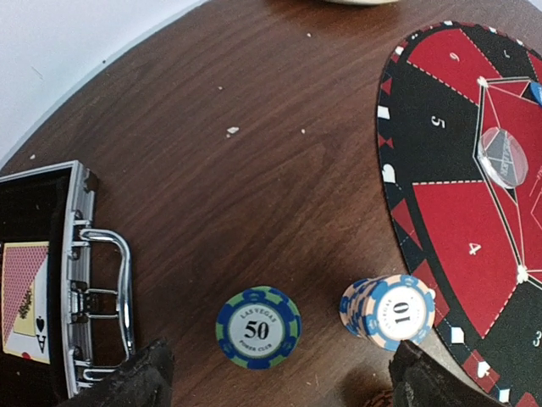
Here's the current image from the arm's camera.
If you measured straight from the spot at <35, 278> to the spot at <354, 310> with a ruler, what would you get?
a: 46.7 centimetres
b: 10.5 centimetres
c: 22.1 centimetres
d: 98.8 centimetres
c
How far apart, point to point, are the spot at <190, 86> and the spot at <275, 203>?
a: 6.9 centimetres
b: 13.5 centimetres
b
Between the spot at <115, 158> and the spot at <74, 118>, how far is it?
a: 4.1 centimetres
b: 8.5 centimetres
b
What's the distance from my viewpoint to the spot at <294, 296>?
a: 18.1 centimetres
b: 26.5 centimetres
a
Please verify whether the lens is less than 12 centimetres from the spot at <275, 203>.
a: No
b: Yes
a
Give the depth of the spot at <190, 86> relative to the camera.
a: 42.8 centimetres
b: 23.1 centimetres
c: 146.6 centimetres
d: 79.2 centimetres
b
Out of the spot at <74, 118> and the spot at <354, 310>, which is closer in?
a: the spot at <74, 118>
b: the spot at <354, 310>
b
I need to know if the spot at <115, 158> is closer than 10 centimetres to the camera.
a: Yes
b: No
b
